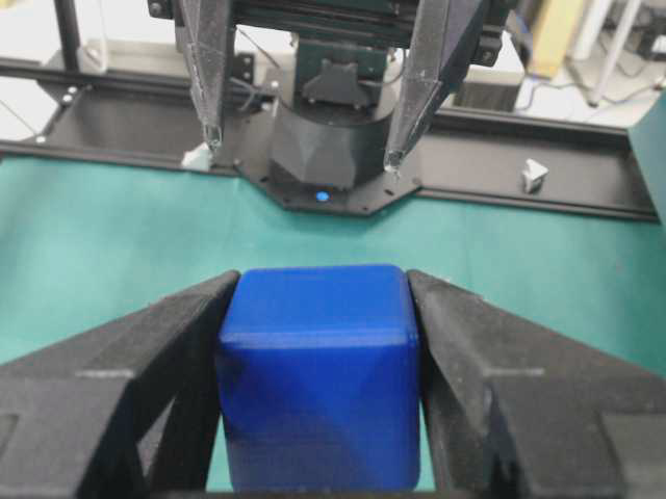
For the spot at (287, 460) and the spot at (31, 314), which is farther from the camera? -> spot at (31, 314)
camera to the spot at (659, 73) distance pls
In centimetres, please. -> 146.7
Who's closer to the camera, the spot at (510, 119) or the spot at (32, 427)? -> spot at (32, 427)
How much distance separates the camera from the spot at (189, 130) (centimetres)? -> 72.4
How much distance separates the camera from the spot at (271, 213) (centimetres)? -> 64.6
